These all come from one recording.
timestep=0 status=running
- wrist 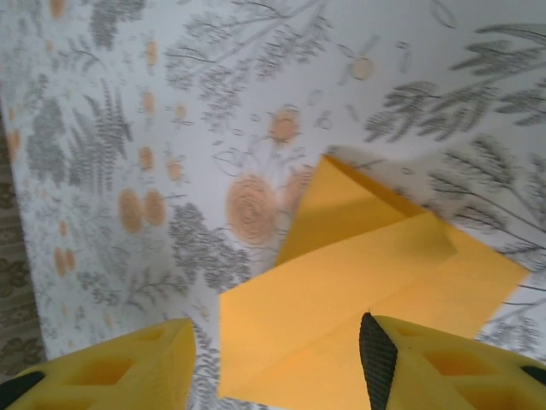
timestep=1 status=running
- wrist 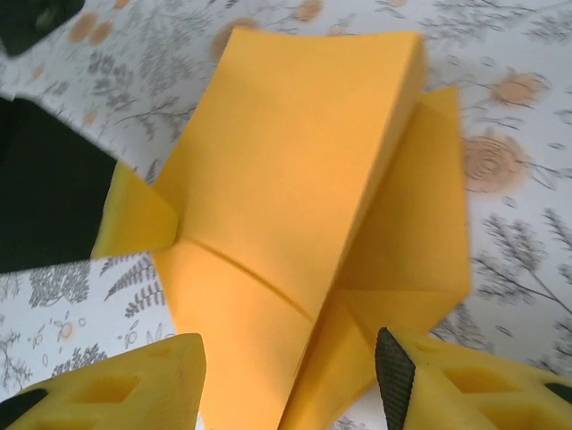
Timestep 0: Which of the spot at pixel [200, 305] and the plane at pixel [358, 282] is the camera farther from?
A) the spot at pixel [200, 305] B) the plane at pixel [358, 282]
A) the spot at pixel [200, 305]
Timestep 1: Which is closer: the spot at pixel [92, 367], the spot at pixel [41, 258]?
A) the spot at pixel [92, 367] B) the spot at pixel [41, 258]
A) the spot at pixel [92, 367]
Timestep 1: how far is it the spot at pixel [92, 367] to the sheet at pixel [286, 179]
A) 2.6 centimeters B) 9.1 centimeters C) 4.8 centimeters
B) 9.1 centimeters
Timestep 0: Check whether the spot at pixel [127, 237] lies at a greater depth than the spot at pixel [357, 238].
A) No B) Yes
B) Yes
